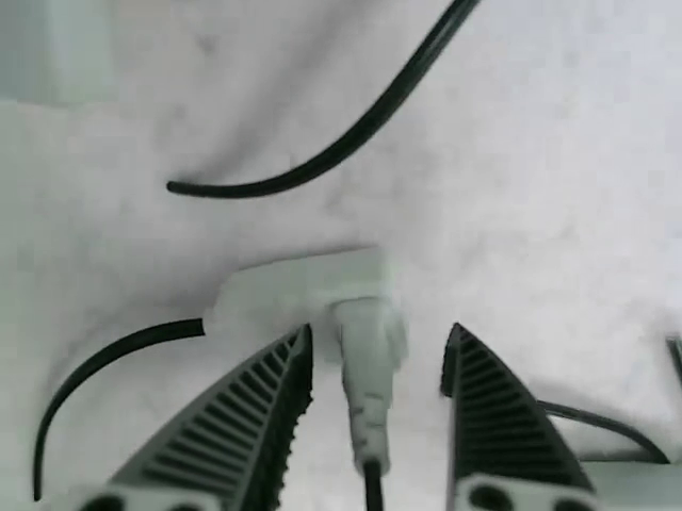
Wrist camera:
Given the spot at column 45, row 351 and the spot at column 666, row 159, the farther one from the lens is the spot at column 45, row 351.
The distance from the camera to the spot at column 616, row 181 comes out to 12.6 cm.
The camera is separated from the spot at column 366, row 287 by 13.1 cm.
The estimated depth of the spot at column 180, row 17 from the camera is 11.3 cm.
When the spot at column 565, row 474 and the spot at column 264, row 128 are compared by distance to the camera, the closer is the spot at column 565, row 474.
